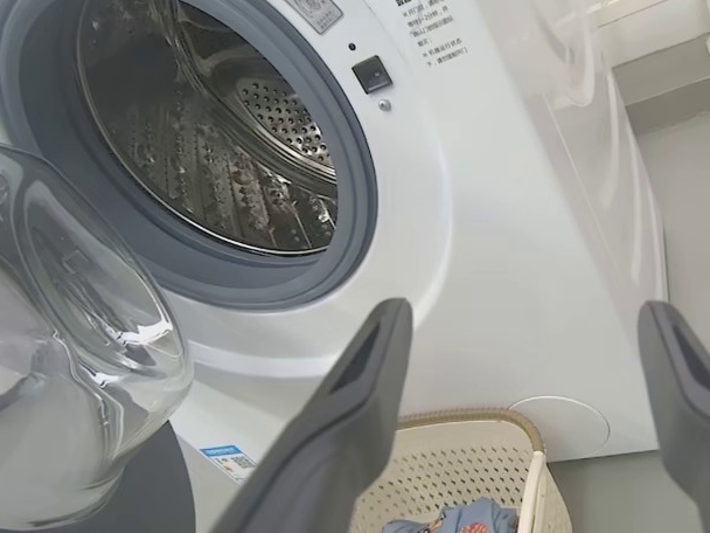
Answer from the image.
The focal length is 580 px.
Question: distance camera the surface at (x=582, y=213)
Answer: About 41.4 centimetres

Question: Let me know the depth of the surface at (x=662, y=111).
Answer: About 106.1 centimetres

Question: Check if the surface at (x=681, y=25) is closer to camera than the surface at (x=526, y=221).
Answer: No

Question: Are the camera and the surface at (x=404, y=30) separated by more than 60 centimetres?
Answer: No

Question: The surface at (x=605, y=152) is how far from the surface at (x=526, y=221)?
Answer: About 20.4 centimetres

Question: How far would I have to move to get from the surface at (x=662, y=111) to the surface at (x=681, y=25) in a straight line?
Answer: About 23.6 centimetres

Question: Camera distance of the surface at (x=605, y=152)?
Answer: About 55.3 centimetres

Question: Calculate the distance from the surface at (x=249, y=399) to the surface at (x=582, y=213).
Answer: About 44.9 centimetres

